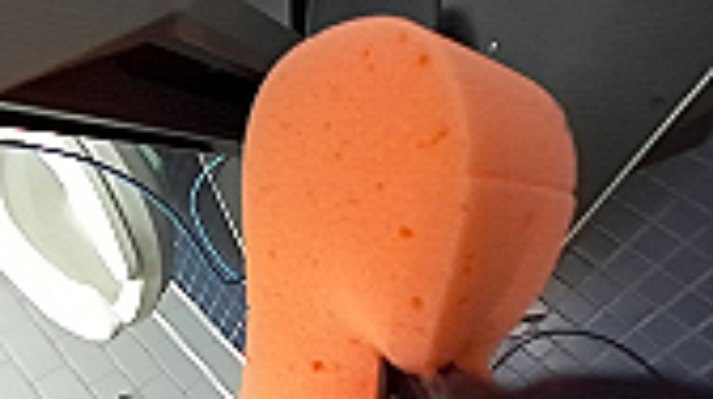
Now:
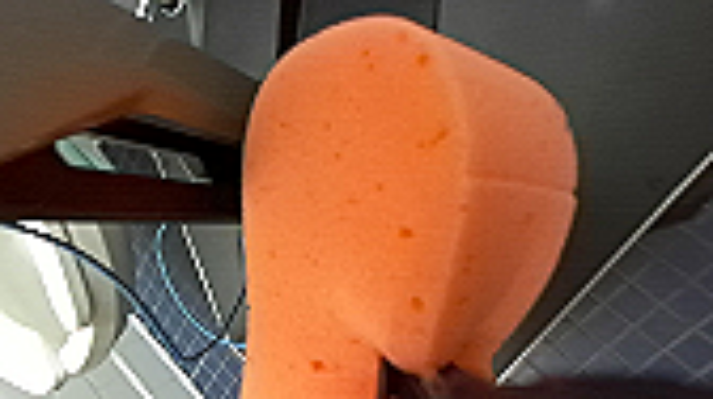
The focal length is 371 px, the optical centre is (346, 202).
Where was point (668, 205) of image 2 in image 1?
[668, 124]
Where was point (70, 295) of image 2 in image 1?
[120, 253]
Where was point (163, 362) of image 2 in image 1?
[204, 327]
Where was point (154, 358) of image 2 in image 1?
[196, 323]
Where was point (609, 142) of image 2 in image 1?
[609, 68]
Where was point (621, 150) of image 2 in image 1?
[622, 75]
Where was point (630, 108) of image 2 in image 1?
[630, 32]
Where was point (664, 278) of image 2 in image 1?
[684, 217]
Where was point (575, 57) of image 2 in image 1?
out of view
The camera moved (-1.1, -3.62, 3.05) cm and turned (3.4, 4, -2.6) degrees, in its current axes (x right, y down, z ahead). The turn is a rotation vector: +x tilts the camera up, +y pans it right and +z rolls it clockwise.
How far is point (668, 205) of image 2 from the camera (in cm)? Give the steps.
Match in image 1: (668, 124)
Lens distortion: small
With the camera's turn undone = (668, 124) rotated by (-3.4, -4, 2.6) degrees = (625, 163)
Disparity in x = 625 - 668 = -43 px
Pixels from centre = 625 - 346 = 279 px
Depth = (focal length * move right - pixels from centre * move ahead) / disparity = (371 * (-1.1) - 279 * 3.05) / (-43) = (-408.1 - 850.95) / (-43) = -1259.05 / (-43) = 29.3 cm
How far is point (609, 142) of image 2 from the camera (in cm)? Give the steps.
Match in image 1: (609, 68)
Lens distortion: small
With the camera's turn undone = (609, 68) rotated by (-3.4, -4, 2.6) degrees = (573, 108)
Disparity in x = 573 - 609 = -36 px
Pixels from centre = 573 - 346 = 227 px
Depth = (focal length * move right - pixels from centre * move ahead) / disparity = (371 * (-1.1) - 227 * 3.05) / (-36) = (-408.1 - 692.35) / (-36) = -1100.45 / (-36) = 30.6 cm
